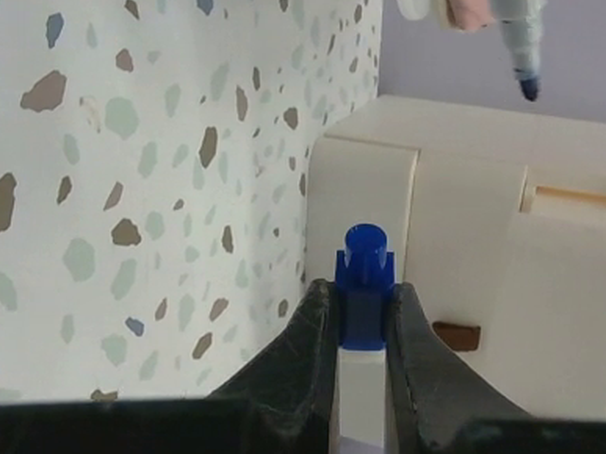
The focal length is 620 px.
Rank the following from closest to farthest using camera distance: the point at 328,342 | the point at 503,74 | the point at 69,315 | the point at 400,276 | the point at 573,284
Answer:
the point at 328,342
the point at 69,315
the point at 573,284
the point at 400,276
the point at 503,74

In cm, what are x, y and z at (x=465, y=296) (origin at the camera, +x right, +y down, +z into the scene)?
(11.4, 4.8, 42.1)

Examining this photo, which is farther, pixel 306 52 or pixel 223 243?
pixel 306 52

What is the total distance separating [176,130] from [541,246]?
0.663ft

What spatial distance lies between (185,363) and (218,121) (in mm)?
130

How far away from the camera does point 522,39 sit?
9.4 cm

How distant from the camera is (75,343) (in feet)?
0.834

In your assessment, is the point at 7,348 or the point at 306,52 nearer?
the point at 7,348

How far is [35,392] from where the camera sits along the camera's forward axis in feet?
0.783

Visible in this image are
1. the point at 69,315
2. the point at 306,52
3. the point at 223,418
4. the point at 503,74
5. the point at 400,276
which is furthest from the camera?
the point at 503,74

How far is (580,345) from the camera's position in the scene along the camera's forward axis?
1.110 ft

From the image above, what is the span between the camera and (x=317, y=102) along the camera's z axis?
0.445 metres

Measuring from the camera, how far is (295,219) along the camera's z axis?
447mm

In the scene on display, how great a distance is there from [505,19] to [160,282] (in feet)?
0.788

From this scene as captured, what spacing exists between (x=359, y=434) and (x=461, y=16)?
0.380 m

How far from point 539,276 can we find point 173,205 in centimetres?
20.1

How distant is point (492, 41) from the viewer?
1.819 feet

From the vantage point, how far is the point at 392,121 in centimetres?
50.8

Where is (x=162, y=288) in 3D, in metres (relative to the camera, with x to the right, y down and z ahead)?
(-0.067, 0.030, 0.304)

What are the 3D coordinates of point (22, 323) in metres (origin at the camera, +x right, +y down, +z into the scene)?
(-0.098, 0.034, 0.226)

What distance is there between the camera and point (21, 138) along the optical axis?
0.689 ft

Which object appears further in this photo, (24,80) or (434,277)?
(434,277)

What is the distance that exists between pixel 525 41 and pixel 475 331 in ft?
1.067
